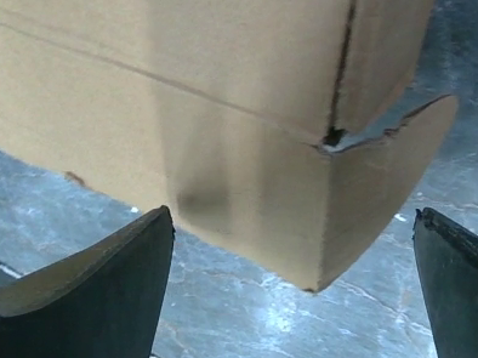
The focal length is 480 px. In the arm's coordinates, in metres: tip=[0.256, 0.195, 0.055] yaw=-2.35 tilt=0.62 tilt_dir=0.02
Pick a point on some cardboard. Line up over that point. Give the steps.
Cardboard: pixel (164, 38)
Going straight down, the gripper lands at: (291, 220)
Gap right in the picture ≈ -0.025 m
Gap up in the picture ≈ 0.058 m
Picture right, in the arm's axes = (cos(yaw), sin(yaw)) = (cos(-2.35), sin(-2.35)) = (-0.703, -0.711)
Picture up, in the arm's axes = (-sin(yaw), cos(yaw)) = (0.711, -0.703)
Move = gap right × picture right + gap up × picture up = -0.025 × (-0.703, -0.711) + 0.058 × (0.711, -0.703) = (0.059, -0.023) m
Target = tip + move = (0.256, 0.195) + (0.059, -0.023) = (0.315, 0.172) m
Distance to move = √(0.059² + (-0.023)²) = 0.063 m
Lined up already (within 0.02 m)? 0.063 ≥ 0.02, so no
